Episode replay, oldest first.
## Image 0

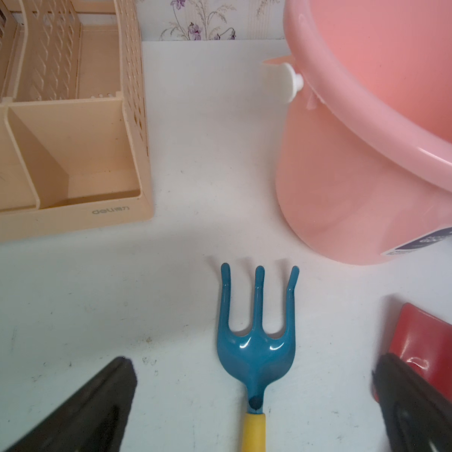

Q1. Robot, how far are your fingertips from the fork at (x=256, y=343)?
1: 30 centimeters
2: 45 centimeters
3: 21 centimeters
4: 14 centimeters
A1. 4

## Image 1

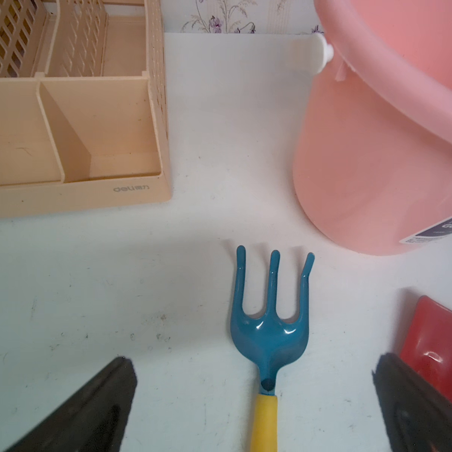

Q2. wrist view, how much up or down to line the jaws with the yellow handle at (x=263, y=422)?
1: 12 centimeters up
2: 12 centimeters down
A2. 2

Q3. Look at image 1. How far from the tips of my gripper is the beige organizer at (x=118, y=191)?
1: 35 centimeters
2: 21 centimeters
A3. 2

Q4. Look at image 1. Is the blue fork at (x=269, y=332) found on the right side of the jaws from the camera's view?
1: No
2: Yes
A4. 2

